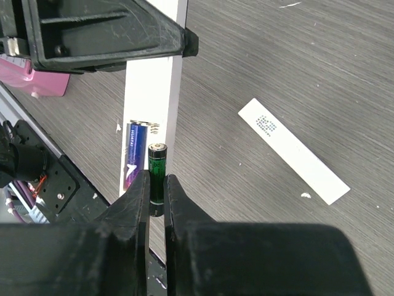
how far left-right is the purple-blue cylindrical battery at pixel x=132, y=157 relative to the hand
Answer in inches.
The side offset from the fingertips to the purple-blue cylindrical battery at pixel x=132, y=157 works out to 0.6 inches to the left.
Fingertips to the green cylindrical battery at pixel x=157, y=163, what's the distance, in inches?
The straight-line distance between the gripper tips and the green cylindrical battery at pixel x=157, y=163 is 0.8 inches.
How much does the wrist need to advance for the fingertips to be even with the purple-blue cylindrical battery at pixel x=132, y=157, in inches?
The fingertips would draw level with the purple-blue cylindrical battery at pixel x=132, y=157 after a forward move of 0.8 inches.
